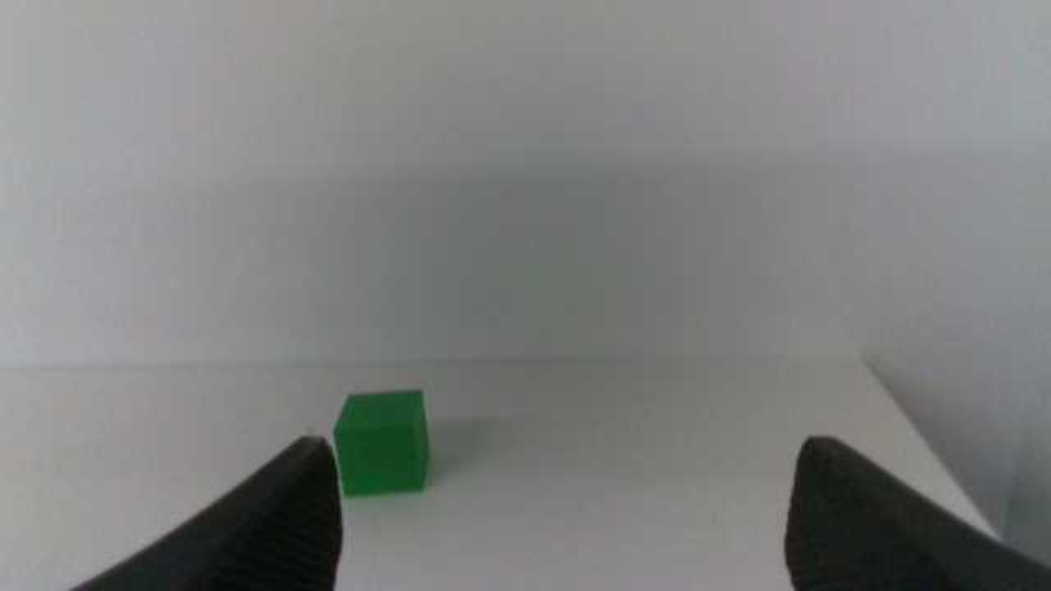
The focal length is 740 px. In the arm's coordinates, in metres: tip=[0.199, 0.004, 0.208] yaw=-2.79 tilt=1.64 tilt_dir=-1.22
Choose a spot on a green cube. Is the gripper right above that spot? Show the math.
Green cube: at (381, 442)
Going straight down, the gripper lands: below the picture
Offset right in the picture ≈ -0.107 m
Offset up in the picture ≈ 0.323 m
Picture right, in the arm's axes = (cos(yaw), sin(yaw)) = (cos(-2.79), sin(-2.79)) = (-0.939, -0.344)
Picture up, in the arm's axes = (-sin(yaw), cos(yaw)) = (0.344, -0.939)
Move = offset right × picture right + offset up × picture up = -0.107 × (-0.939, -0.344) + 0.323 × (0.344, -0.939) = (0.212, -0.266) m
Goal = tip + move = (0.199, 0.004) + (0.212, -0.266) = (0.411, -0.262) m
Distance to move = √(0.212² + (-0.266)²) = 0.340 m
Lined up (within 0.02 m)? 0.340 ≥ 0.02, so no
